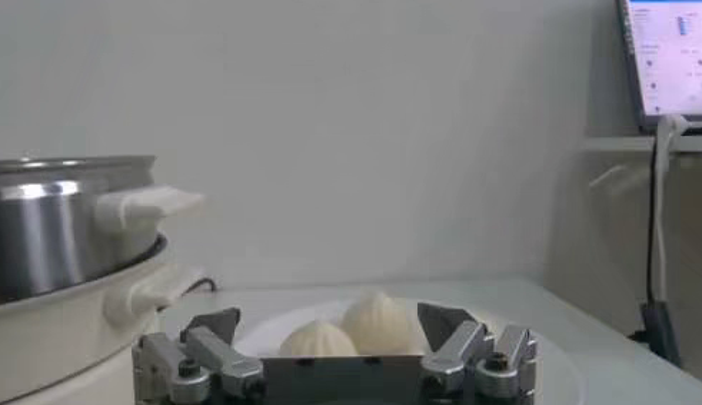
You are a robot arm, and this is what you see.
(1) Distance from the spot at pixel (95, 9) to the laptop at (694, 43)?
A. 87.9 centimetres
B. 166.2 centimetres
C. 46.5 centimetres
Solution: A.
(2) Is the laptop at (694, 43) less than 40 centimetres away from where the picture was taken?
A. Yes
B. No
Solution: B.
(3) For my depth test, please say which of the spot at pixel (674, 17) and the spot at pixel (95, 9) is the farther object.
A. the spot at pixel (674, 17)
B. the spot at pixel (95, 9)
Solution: A.
